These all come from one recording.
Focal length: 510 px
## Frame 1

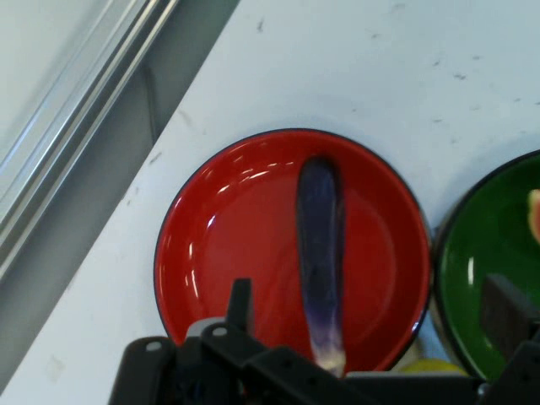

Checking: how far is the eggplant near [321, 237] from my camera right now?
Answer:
about 43.2 centimeters
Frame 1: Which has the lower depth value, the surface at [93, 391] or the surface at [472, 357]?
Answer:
the surface at [472, 357]
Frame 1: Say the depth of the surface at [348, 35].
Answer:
about 52.9 centimeters
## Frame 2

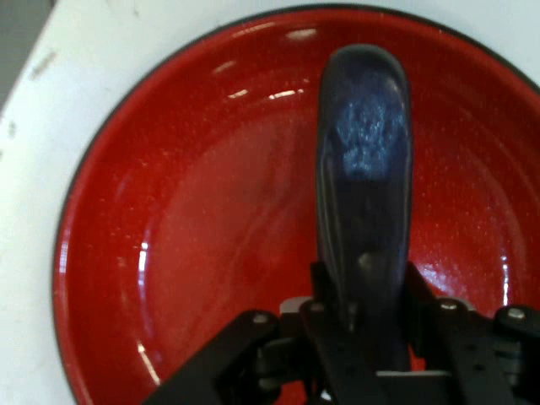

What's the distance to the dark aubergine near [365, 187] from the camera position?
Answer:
about 16.3 centimeters
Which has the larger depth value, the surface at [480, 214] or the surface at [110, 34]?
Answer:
the surface at [110, 34]
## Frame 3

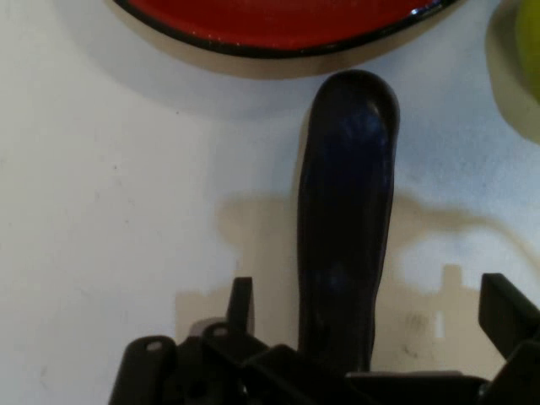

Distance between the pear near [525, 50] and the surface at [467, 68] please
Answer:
about 3.1 centimeters
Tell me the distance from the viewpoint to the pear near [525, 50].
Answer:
about 19.8 centimeters
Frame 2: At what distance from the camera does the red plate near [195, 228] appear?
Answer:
about 26.2 centimeters
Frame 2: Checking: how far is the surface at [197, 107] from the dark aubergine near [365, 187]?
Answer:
about 12.1 centimeters
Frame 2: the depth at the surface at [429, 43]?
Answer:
about 22.4 centimeters
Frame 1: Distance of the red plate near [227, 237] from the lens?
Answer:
about 49.1 centimeters
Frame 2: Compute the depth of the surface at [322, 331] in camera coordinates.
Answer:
about 12.0 centimeters
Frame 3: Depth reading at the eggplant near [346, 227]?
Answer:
about 21.4 centimeters
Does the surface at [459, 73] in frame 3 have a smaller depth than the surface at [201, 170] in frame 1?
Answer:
yes
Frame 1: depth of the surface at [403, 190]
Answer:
about 43.2 centimeters
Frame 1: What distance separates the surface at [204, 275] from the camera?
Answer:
about 48.5 centimeters
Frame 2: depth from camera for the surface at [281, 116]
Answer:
about 25.9 centimeters
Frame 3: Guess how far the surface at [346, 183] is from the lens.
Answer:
about 21.3 centimeters
